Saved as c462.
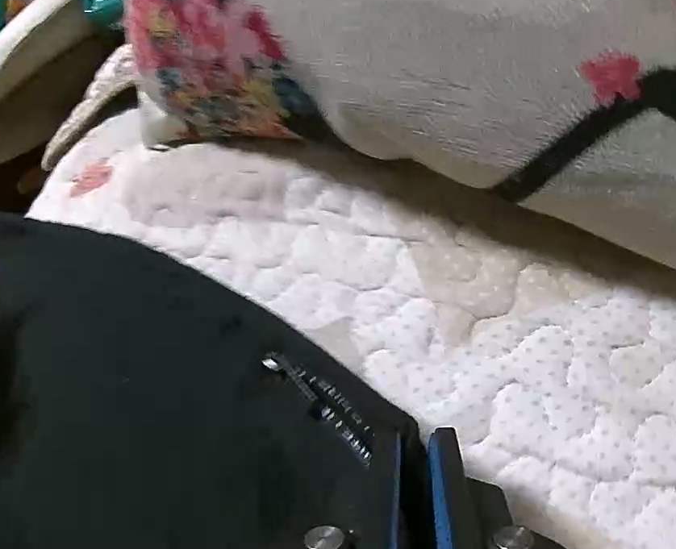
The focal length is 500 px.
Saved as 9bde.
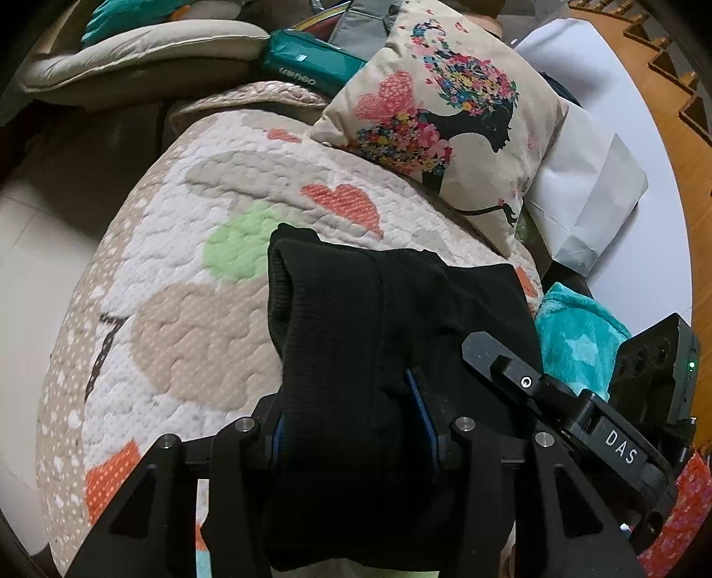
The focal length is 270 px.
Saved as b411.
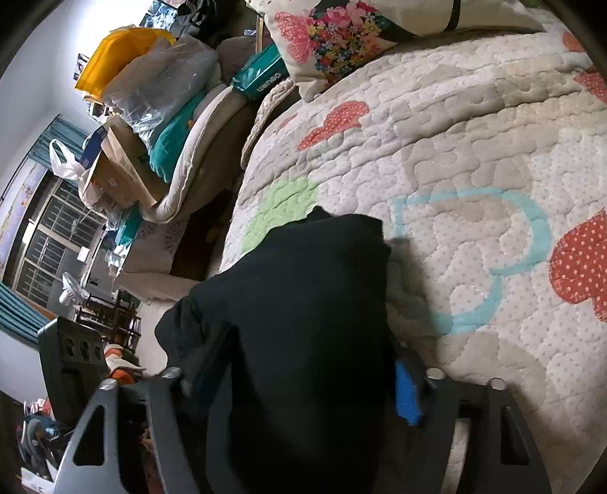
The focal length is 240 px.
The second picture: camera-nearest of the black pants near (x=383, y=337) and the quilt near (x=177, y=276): The black pants
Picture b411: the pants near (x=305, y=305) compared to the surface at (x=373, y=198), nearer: The pants near (x=305, y=305)
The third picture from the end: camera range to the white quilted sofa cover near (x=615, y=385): 5.2 inches
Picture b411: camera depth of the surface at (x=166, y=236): 40.5 inches
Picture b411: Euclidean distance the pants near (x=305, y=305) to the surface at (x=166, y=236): 45.6 inches
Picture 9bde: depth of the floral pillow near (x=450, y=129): 11.6 inches
